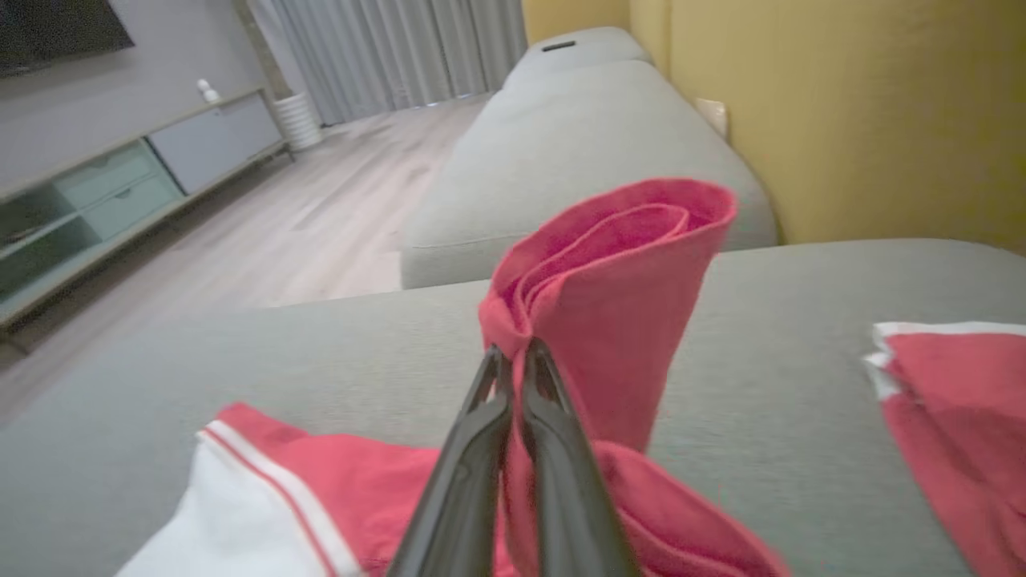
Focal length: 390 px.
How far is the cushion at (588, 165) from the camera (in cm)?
66.9
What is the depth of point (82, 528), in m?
0.27
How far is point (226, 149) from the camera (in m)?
2.28
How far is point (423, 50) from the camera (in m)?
3.24
